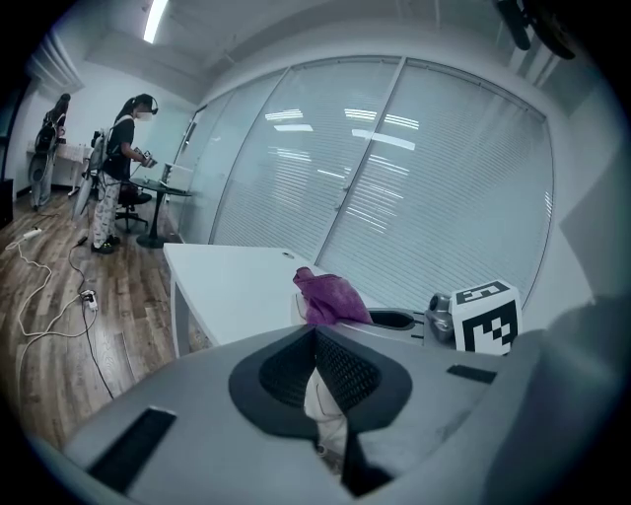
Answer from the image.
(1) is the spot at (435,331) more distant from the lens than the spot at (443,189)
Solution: Nope
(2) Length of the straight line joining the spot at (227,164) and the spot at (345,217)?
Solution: It's about 131.9 centimeters.
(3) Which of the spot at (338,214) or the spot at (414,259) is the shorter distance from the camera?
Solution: It's the spot at (414,259).
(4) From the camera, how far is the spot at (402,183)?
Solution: Around 61.2 centimeters.
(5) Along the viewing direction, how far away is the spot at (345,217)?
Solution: It's about 73.6 centimeters away.
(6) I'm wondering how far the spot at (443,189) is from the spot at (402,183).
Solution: 19.2 centimeters
